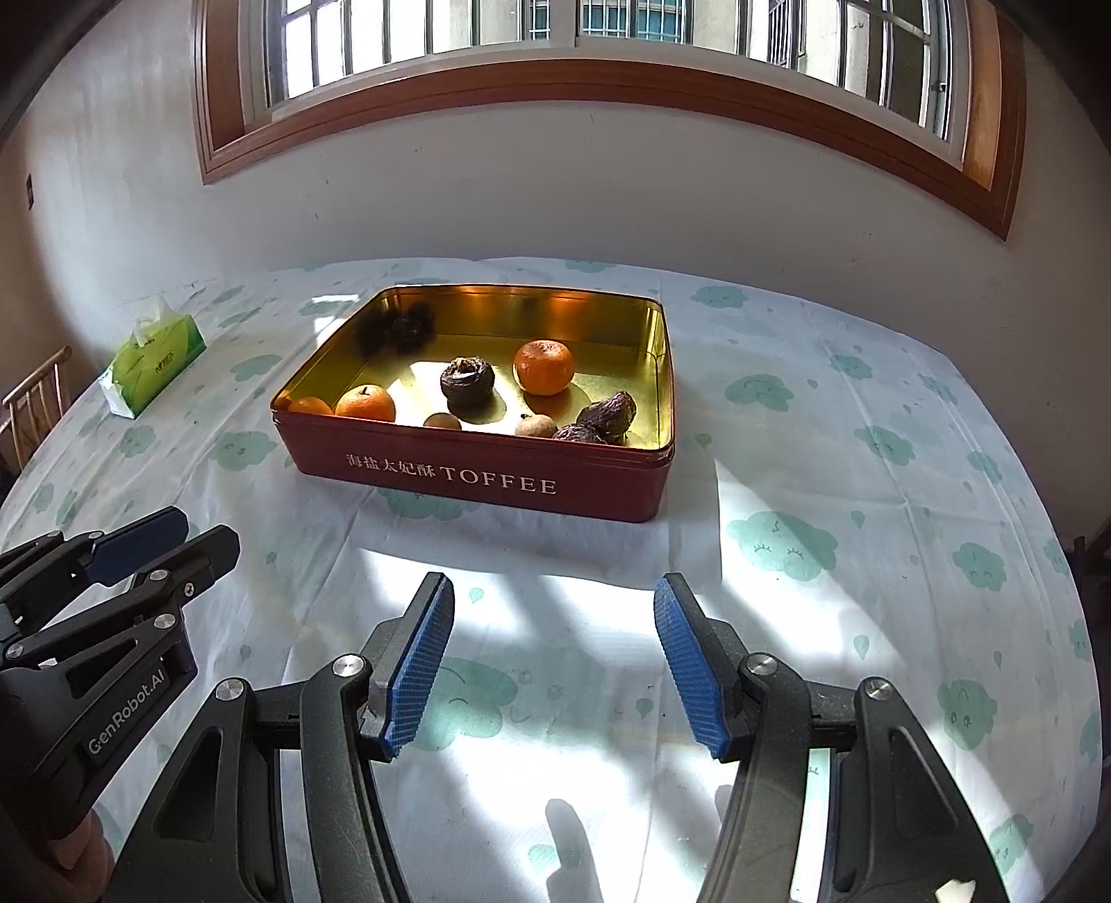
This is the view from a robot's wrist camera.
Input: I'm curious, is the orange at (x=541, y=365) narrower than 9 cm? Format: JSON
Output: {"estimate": true}
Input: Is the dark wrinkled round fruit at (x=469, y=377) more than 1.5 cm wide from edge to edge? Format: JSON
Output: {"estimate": true}
